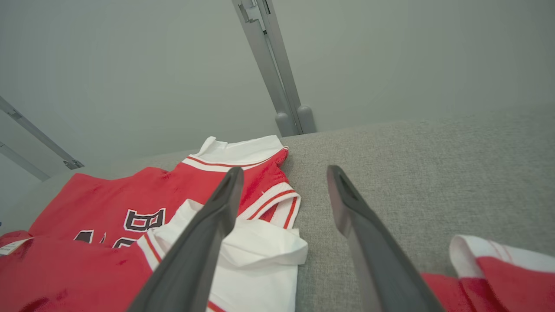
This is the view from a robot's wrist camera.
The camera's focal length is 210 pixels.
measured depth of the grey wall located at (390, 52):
41.3 centimetres
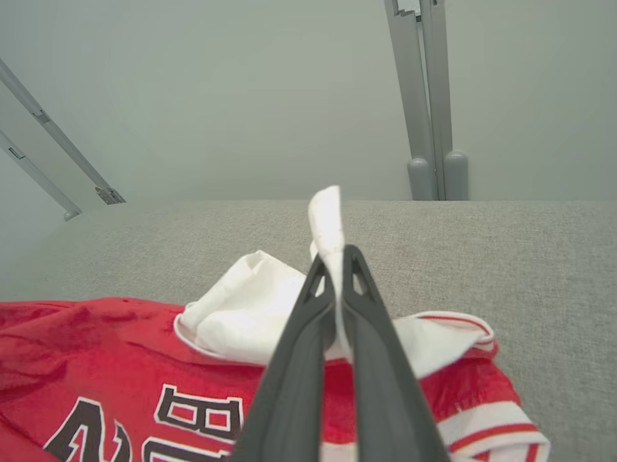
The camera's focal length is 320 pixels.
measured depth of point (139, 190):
88.5 centimetres
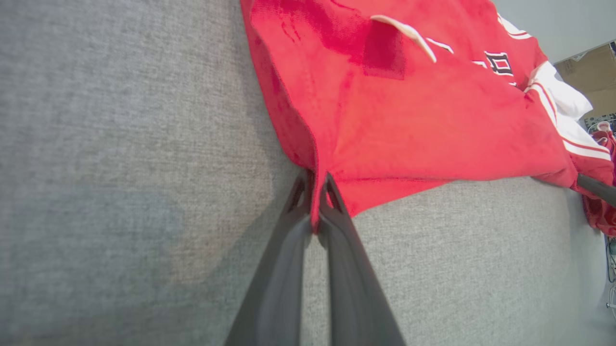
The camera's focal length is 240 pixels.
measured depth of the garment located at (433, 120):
15.1 centimetres
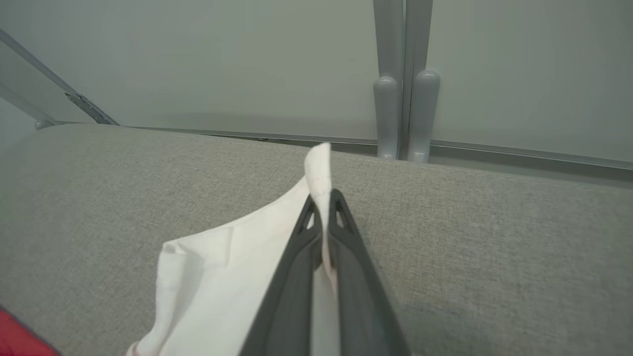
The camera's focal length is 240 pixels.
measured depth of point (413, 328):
11.3 centimetres
